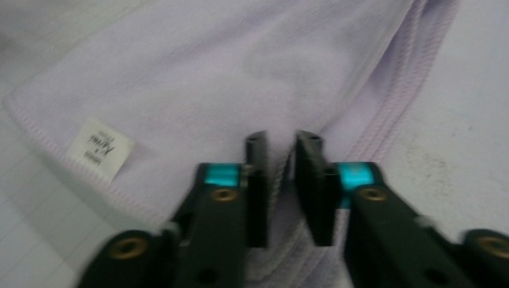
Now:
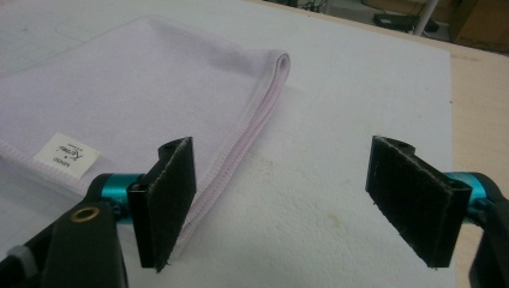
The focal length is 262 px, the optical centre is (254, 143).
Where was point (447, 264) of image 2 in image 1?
on the gripper
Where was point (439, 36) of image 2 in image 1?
out of view
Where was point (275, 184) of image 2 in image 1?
[457, 199]
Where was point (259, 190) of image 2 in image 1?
[433, 208]
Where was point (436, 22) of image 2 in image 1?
out of view
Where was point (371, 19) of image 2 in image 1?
out of view
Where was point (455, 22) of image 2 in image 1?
out of view
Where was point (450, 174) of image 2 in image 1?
on the gripper
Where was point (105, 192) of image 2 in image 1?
on the gripper
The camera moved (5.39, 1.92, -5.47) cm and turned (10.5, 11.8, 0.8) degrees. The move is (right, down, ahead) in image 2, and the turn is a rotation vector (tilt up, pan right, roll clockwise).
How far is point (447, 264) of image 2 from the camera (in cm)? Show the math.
Match in image 1: it moves with the camera, so can't triangulate
Depth ≈ 7.2 cm
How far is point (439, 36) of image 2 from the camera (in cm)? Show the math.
Match in image 1: out of view, so can't triangulate
Depth ≈ 182.4 cm
